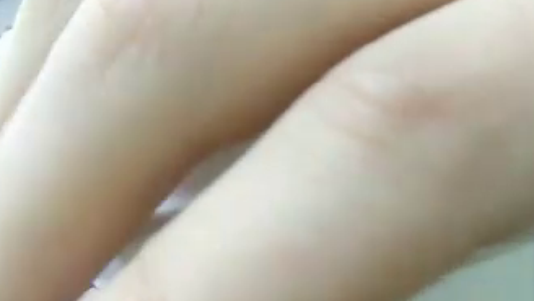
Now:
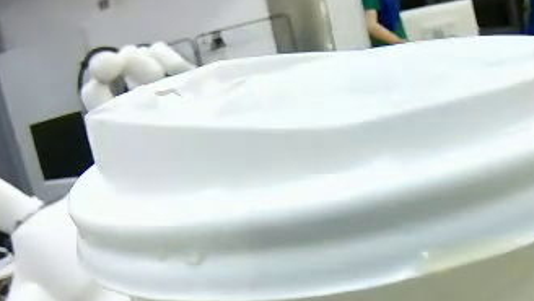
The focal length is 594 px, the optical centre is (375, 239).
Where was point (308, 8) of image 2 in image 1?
hidden
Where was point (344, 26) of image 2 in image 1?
hidden
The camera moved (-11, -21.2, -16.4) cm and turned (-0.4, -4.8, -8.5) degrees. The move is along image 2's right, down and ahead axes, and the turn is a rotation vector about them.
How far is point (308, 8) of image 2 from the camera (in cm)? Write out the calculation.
Same point in image 1: hidden, so can't triangulate
Depth by eye ~ 596.0 cm
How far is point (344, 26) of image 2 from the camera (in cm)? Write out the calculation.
Same point in image 1: hidden, so can't triangulate
Depth by eye ~ 610.9 cm
